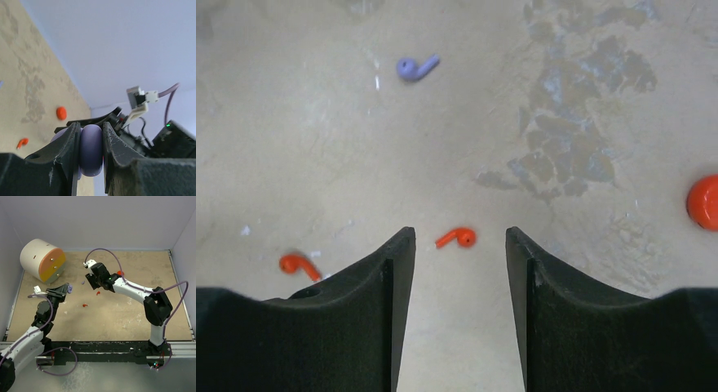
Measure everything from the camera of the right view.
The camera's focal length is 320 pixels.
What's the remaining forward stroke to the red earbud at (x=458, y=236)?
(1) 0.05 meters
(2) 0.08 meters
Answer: 1
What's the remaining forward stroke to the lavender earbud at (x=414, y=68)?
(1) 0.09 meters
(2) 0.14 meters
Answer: 2
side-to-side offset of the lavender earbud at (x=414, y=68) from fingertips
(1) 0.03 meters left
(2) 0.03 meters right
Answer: 1
